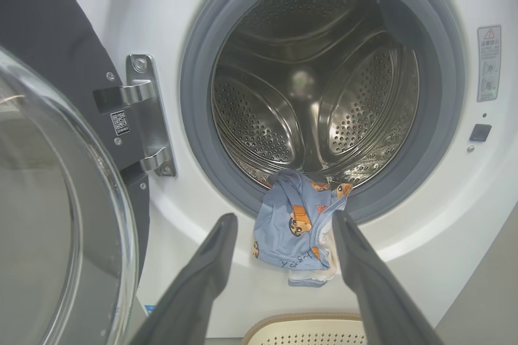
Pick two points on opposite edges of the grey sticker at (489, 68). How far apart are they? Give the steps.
Real span ≈ 7.9 cm
Endpoints: (489, 26), (489, 100)
Span in the image = 100 − 26 = 74 px
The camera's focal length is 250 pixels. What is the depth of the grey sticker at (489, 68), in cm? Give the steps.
Depth = focal length × real span / span in the image = 250 × 7.9 / 74 = 26.7 cm
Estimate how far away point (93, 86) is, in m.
0.193
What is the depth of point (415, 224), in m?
0.364
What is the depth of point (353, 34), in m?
0.509
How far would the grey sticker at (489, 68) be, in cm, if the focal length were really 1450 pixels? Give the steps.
Depth = focal length × real span / span in the image = 1450 × 7.9 / 74 = 154.8 cm
